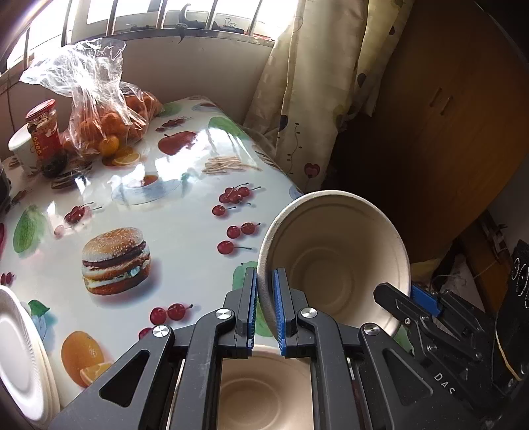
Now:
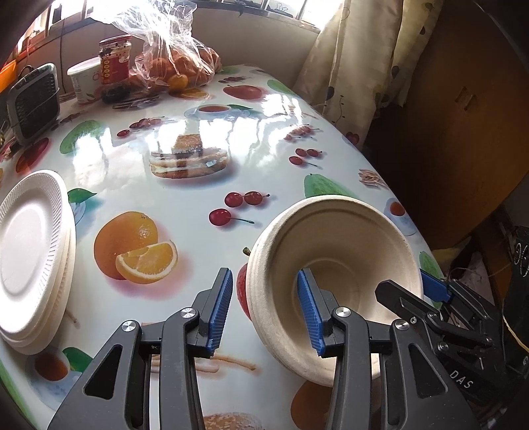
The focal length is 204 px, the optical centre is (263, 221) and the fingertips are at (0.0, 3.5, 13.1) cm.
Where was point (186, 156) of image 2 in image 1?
[112, 264]
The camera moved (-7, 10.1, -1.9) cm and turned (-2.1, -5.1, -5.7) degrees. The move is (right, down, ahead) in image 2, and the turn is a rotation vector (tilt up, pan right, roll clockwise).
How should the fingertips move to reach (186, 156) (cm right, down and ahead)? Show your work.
In image 1: (112, 264)
Lens distortion: too large to triangulate
Estimated depth ≈ 21.8 cm
Right of the camera ≈ -8.9 cm
Down from the camera ≈ -7.6 cm
Offset = (right, down, depth) - fingertips = (-8.9, -7.6, 21.8) - (0.0, 3.5, 13.1) = (-8.9, -11.1, 8.7) cm
Between the fingers? no
